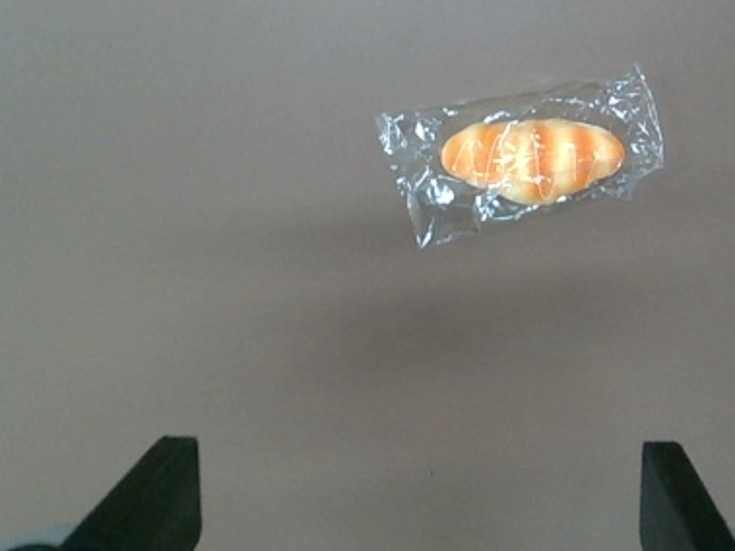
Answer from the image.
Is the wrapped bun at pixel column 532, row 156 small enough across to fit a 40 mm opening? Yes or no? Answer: no
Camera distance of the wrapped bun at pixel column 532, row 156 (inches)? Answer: 20.8 in
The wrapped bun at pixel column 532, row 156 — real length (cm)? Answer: 12.8 cm
